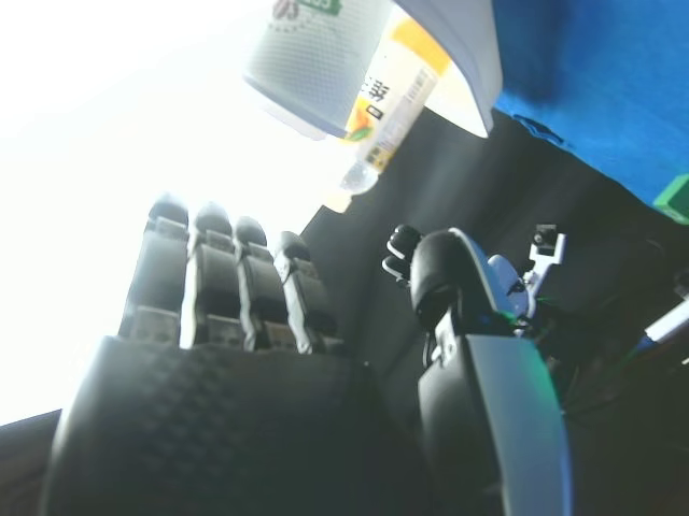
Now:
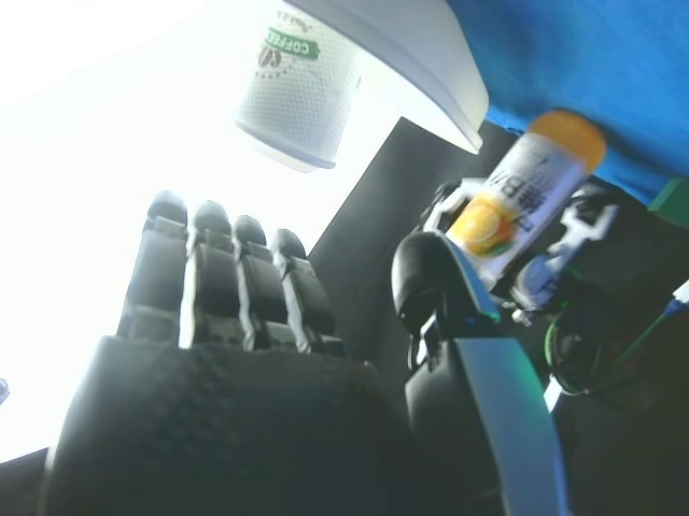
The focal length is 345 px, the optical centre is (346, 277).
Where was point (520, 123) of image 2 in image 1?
[528, 109]
